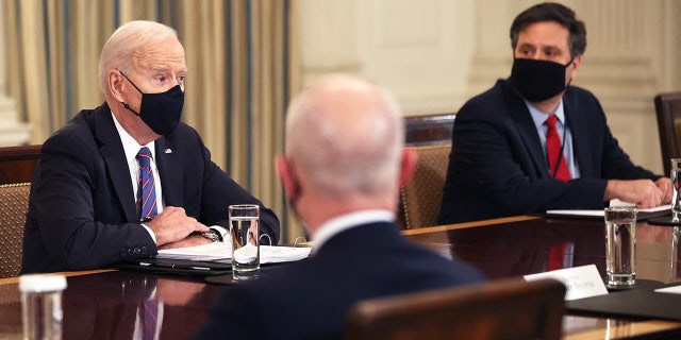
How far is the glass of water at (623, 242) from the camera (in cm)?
460.4
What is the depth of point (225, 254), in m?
5.29
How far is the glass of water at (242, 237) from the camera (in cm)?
475.1
